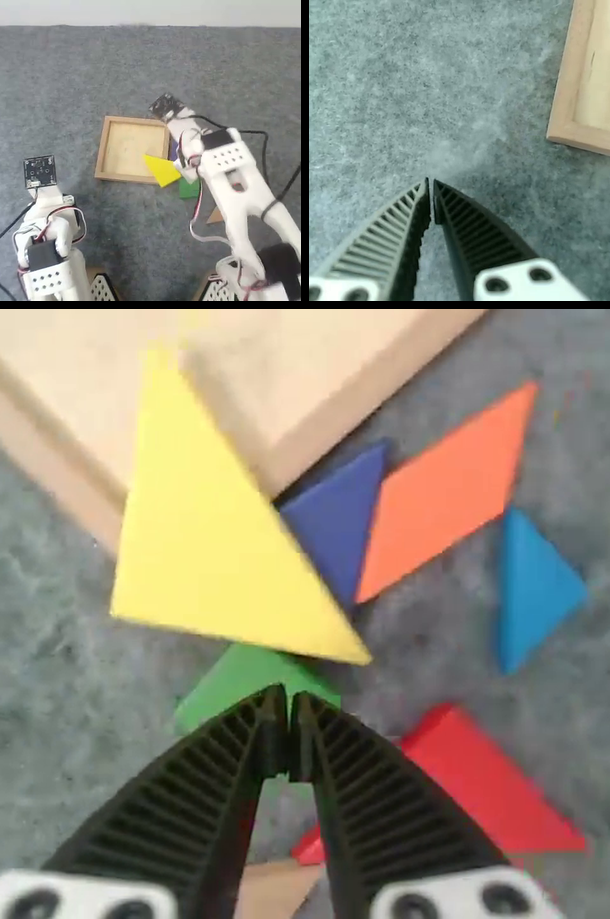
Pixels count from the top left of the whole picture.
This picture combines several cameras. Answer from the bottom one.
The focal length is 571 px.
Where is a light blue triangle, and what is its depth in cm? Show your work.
Pixel: (530, 587)
Edge pixels: (501, 590), (586, 595)
Span in pixels = sqrt((586 - 501)^2 + (595 - 590)^2) = 85 px
Real span ≈ 2.5 cm
Depth = focal length * real span / span in pixels = 571 * 2.5 / 85 = 16.8 cm
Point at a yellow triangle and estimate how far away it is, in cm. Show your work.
Pixel: (213, 551)
Edge pixels: (111, 606), (270, 500)
Span in pixels = sqrt((270 - 111)^2 + (606 - 500)^2) = 191 px
Real span ≈ 4.6 cm
Depth = focal length * real span / span in pixels = 571 * 4.6 / 191 = 13.8 cm
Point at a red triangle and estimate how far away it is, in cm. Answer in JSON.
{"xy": [474, 784], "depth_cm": 17.7}
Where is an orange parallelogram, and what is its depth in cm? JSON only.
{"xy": [447, 488], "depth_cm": 15.5}
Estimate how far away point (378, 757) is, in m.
0.106
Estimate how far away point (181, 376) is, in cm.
13.2
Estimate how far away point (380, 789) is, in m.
0.096
